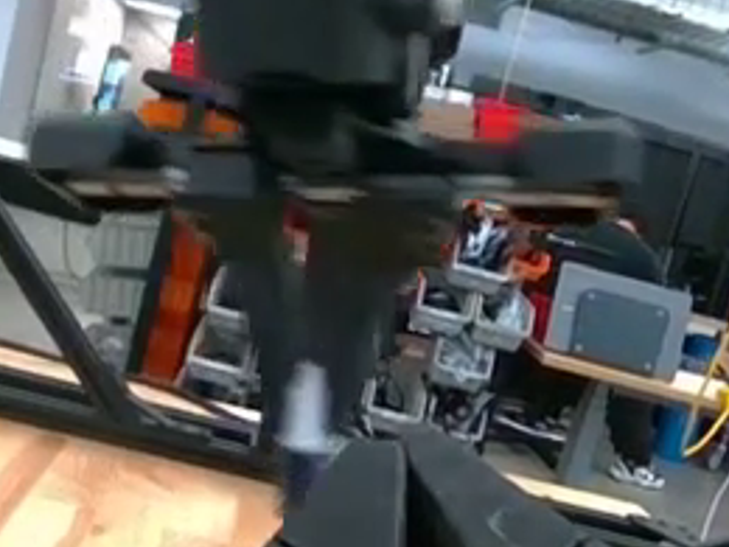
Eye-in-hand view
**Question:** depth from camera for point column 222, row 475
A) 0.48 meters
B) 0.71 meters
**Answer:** B) 0.71 meters

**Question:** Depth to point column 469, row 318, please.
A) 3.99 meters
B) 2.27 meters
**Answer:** B) 2.27 meters

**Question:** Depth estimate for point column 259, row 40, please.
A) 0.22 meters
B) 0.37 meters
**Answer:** A) 0.22 meters

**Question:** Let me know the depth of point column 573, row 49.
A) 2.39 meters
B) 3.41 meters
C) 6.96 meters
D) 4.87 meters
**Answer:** D) 4.87 meters

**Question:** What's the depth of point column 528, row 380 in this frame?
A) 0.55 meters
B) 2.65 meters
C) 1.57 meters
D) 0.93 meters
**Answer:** B) 2.65 meters

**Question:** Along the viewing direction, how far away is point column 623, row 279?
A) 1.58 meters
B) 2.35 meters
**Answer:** B) 2.35 meters

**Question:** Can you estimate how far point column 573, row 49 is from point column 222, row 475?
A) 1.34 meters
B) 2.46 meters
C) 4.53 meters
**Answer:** C) 4.53 meters

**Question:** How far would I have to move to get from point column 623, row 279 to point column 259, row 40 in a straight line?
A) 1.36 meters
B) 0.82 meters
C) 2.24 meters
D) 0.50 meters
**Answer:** C) 2.24 meters

